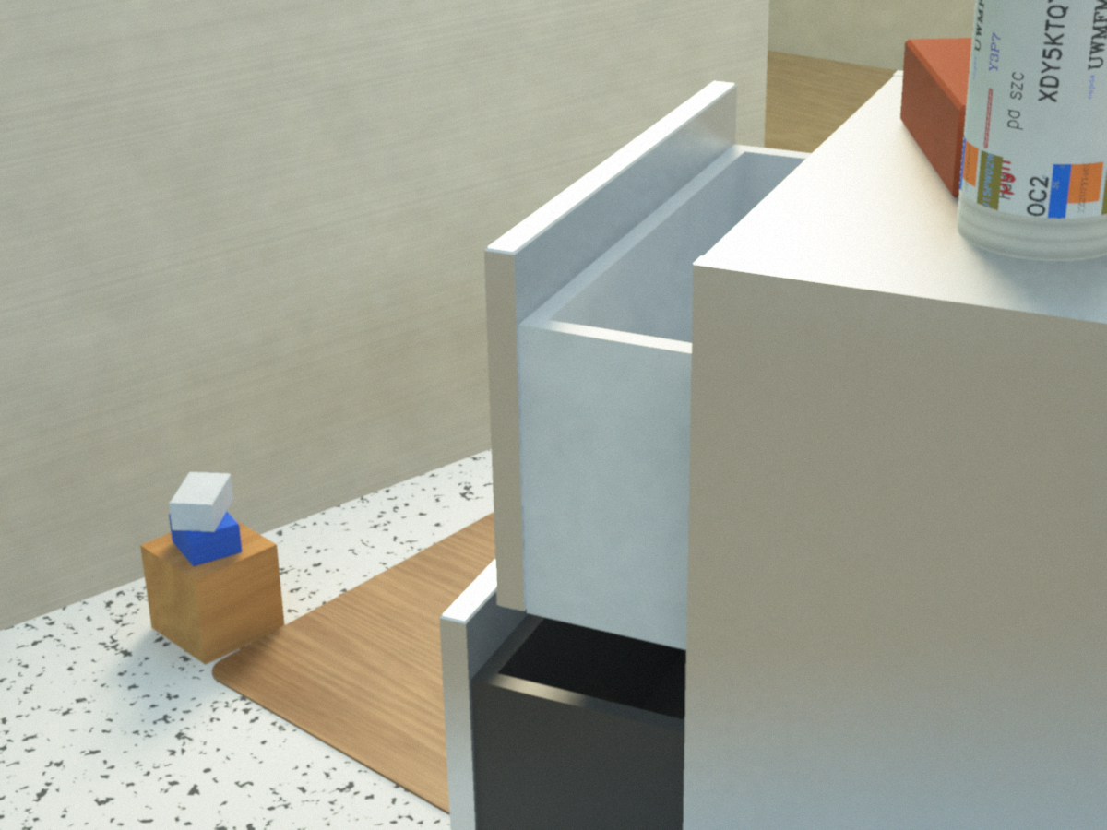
Say how far the block located at <201, 502> is from the surface at <17, 328>. 10.7 in
How distant is the surface at <403, 281> from the surface at <593, 704>? 26.7 in
Work out whether the block located at <201, 502> or the surface at <933, 180> is the more distant one. The block located at <201, 502>
